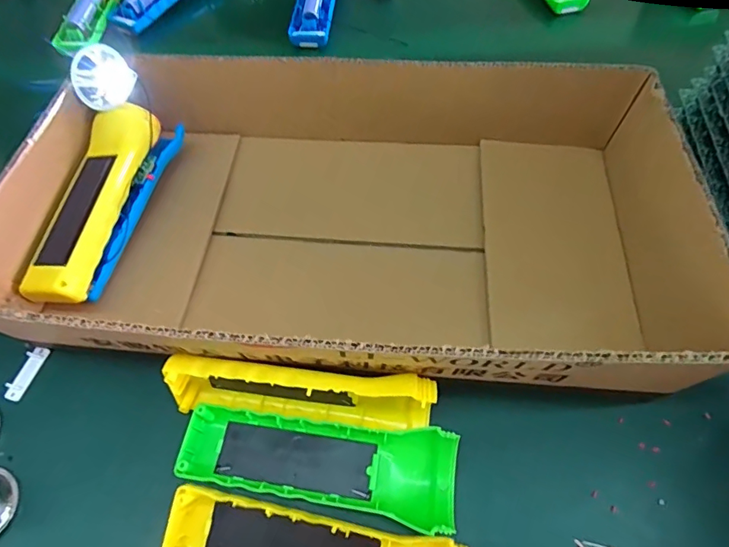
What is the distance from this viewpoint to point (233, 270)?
0.34 metres

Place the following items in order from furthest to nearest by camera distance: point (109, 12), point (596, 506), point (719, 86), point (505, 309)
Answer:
point (109, 12), point (719, 86), point (505, 309), point (596, 506)

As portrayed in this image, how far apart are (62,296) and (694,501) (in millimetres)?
389

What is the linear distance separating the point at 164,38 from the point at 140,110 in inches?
10.31

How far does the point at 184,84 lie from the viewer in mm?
348

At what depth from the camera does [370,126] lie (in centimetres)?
37.1

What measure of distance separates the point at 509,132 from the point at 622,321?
0.548 ft

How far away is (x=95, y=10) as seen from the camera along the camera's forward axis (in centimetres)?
48.7

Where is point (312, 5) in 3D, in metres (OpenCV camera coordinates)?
(-0.056, -0.283, 0.484)

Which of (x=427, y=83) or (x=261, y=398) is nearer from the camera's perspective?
(x=261, y=398)

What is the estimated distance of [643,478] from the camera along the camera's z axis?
0.885ft

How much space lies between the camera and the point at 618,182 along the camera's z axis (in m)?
0.35

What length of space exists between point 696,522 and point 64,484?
37.4 centimetres

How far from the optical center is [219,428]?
0.28m

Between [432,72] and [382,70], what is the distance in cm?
3.6

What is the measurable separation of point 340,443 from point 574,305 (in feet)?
0.58

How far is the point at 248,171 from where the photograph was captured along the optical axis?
1.241 ft

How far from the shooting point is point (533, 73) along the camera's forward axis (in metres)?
0.33

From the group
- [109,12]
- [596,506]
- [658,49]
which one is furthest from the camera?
[658,49]

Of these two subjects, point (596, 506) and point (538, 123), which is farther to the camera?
point (538, 123)

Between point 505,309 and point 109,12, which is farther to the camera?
point 109,12

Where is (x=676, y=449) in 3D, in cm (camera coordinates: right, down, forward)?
(18.2, 10.3, 27.7)

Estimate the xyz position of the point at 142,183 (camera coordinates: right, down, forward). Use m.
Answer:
(-0.164, -0.067, 0.334)
